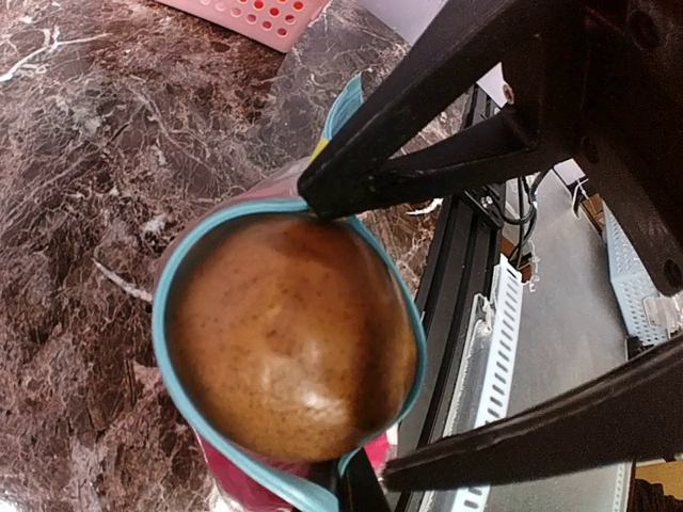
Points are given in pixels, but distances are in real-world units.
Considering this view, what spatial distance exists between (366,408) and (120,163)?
195 mm

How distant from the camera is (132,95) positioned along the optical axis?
0.202 m

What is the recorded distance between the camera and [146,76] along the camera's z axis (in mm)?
213

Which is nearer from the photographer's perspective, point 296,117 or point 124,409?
point 124,409

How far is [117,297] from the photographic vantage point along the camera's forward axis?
15.8cm

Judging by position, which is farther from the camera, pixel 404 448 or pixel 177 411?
pixel 404 448

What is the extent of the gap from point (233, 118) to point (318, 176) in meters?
0.195

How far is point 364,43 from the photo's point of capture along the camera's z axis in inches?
15.12

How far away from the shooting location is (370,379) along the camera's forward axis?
0.062 metres

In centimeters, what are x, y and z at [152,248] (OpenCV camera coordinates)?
(-9.5, -0.5, 17.7)

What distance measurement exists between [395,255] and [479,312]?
0.095 metres

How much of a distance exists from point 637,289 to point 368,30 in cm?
57.0

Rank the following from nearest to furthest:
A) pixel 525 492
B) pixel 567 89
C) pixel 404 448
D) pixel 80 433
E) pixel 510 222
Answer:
pixel 567 89 < pixel 80 433 < pixel 404 448 < pixel 525 492 < pixel 510 222

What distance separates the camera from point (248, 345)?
0.180ft

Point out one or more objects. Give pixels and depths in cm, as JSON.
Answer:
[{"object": "brown-tan fruit", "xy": [288, 341], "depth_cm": 5.6}]

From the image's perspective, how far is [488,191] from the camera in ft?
1.180

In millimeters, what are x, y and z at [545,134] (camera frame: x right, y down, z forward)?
(56, -32, 81)

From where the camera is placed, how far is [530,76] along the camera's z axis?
69 mm
